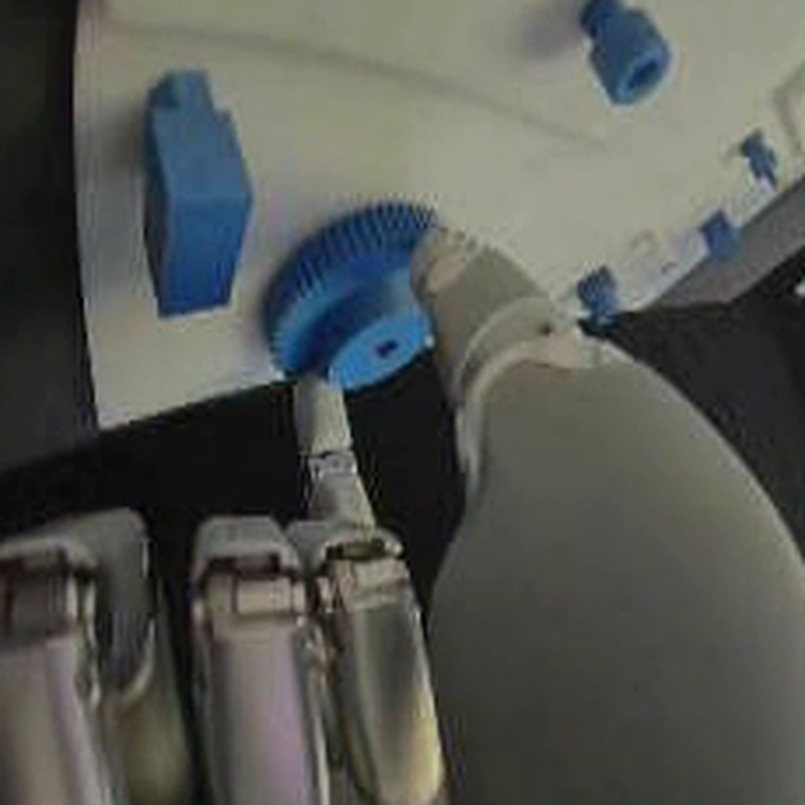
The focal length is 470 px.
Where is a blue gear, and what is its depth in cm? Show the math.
Location: (344, 313)
Edge pixels: (344, 386), (349, 218)
Size in pixels = √((349 - 344)² + (386 - 218)²) = 168 px
Actual size ≈ 4.3 cm
Distance from the camera = focal length × actual size / size in pixels = 470 × 4.3 / 168 = 12.0 cm
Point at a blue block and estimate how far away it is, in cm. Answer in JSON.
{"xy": [201, 201], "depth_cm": 5.3}
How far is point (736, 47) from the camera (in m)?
0.10
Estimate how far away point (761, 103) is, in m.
0.14
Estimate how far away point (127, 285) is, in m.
0.08
